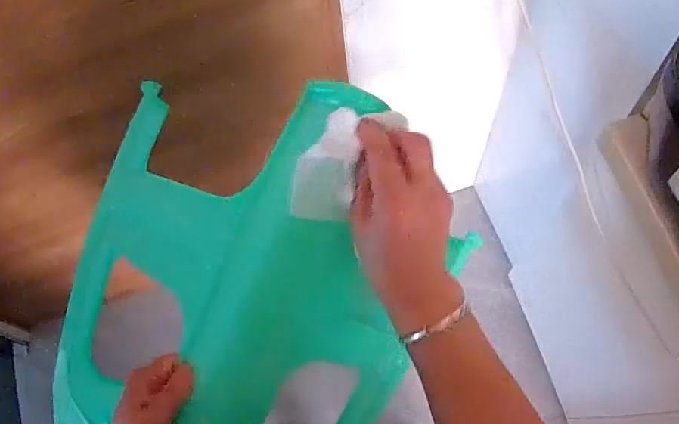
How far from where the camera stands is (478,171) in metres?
1.37

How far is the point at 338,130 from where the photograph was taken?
0.31 m

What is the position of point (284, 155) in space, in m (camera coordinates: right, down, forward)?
(-0.044, -0.045, 0.366)

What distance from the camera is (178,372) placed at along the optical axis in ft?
1.10

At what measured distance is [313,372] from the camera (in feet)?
3.63

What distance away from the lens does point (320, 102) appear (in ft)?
1.15

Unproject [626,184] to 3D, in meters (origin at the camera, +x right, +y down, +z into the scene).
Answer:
(0.409, -0.042, 0.575)

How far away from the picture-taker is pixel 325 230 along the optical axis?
1.159 feet

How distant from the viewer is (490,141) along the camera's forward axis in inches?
47.70

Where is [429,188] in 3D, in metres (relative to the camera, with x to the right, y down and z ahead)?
(0.059, -0.016, 0.301)

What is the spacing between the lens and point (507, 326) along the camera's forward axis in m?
1.27

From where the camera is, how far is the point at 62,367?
471 millimetres
